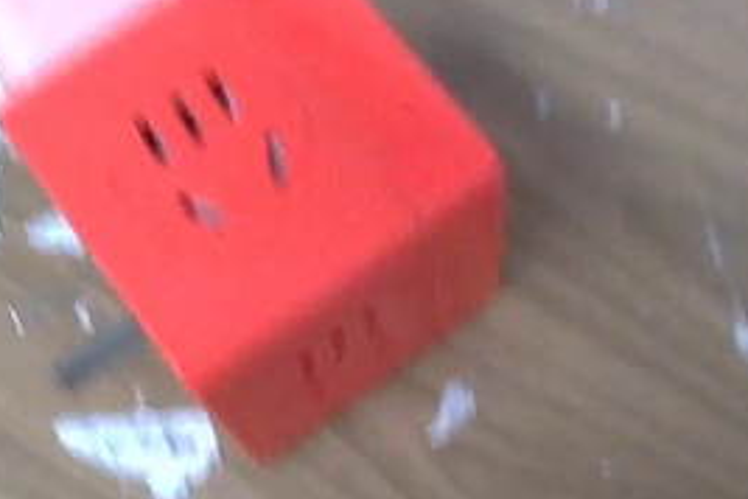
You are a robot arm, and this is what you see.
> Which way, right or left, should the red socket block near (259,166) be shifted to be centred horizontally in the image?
Right
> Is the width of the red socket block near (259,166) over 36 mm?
Yes
